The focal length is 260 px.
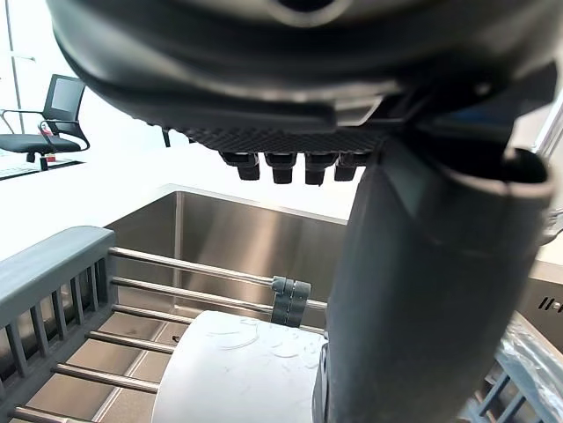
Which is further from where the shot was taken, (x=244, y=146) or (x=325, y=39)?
(x=244, y=146)

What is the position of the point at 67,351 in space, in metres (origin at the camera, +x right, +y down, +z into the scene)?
(-0.132, 0.073, 0.149)

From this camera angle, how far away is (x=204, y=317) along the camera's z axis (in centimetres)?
16.4

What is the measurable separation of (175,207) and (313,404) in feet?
1.12

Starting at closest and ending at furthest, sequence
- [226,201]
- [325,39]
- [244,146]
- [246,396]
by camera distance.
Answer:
[325,39], [244,146], [246,396], [226,201]

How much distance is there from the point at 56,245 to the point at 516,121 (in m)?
0.21

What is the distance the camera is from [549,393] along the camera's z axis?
0.15 metres

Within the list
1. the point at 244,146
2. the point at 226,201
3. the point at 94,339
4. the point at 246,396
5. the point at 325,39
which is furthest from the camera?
the point at 226,201

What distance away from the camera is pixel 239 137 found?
0.06m

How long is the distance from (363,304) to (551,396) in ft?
0.58

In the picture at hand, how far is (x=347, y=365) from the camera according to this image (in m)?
0.07

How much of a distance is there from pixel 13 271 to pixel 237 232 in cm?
27.1

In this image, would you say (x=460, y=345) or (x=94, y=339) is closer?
(x=460, y=345)

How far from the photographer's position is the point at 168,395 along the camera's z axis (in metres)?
0.13

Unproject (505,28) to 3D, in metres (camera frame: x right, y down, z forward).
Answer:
(0.030, -0.028, 0.037)

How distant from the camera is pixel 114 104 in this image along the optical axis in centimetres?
5.0

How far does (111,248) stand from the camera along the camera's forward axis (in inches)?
7.16

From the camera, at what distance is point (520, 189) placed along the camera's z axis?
0.04 m

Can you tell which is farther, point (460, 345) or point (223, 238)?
point (223, 238)

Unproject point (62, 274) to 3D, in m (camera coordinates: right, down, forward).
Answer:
(-0.126, 0.027, 0.141)

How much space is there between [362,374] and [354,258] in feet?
0.09

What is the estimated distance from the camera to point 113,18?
3.8 centimetres

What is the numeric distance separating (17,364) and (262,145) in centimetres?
17.9
